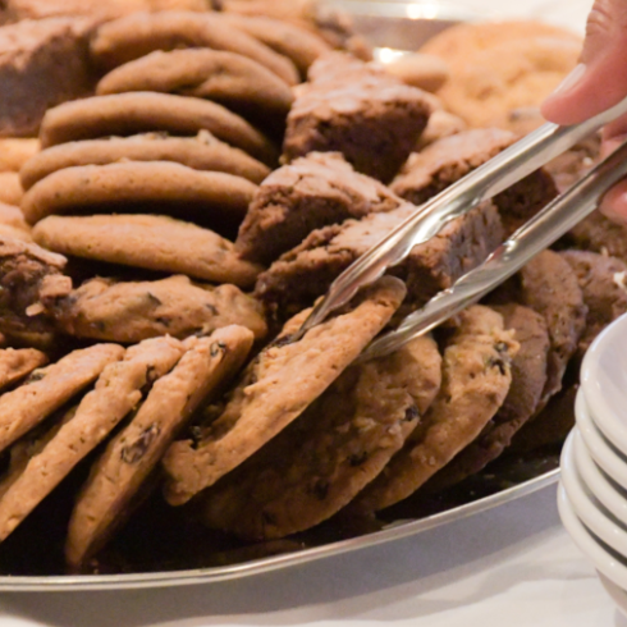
Find the depth of the metal tongs.
Roughly 29.2cm
How far does the cookie at pixel column 145, row 151 lie from the point of view of this shot?
Roughly 33.8cm
Along its longest axis, how long is the cookie at pixel column 145, row 151?
Roughly 7.6cm
